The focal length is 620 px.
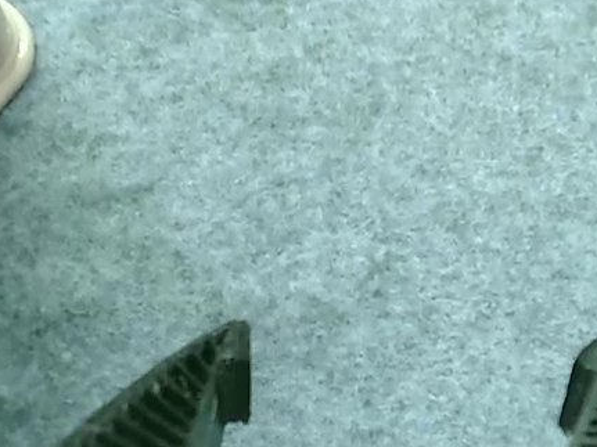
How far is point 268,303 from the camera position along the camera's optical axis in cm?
16.5

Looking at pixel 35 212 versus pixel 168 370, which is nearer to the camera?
pixel 168 370

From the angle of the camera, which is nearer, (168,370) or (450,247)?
(168,370)

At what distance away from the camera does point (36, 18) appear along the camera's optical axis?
0.183 m

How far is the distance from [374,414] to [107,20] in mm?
135

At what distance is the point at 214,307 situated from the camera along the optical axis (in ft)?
0.537

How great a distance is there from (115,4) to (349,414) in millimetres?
136

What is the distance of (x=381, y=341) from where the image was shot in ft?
0.542

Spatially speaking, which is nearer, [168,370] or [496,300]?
[168,370]

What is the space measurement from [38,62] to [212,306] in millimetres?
87

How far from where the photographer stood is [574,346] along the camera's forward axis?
0.557 feet

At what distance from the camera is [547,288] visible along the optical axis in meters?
0.174

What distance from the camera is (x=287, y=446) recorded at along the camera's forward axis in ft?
0.511

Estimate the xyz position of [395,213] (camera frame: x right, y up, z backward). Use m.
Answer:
(0.027, 0.003, -0.176)

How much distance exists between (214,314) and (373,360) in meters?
0.043

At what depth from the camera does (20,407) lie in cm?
15.2

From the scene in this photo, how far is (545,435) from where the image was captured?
0.162m

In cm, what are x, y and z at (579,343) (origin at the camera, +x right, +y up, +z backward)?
(7.6, -3.3, -17.0)

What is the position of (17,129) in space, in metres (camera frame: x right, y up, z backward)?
(-0.078, 0.026, -0.173)

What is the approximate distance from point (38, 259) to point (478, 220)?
12.0cm

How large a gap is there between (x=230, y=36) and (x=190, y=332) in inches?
3.50
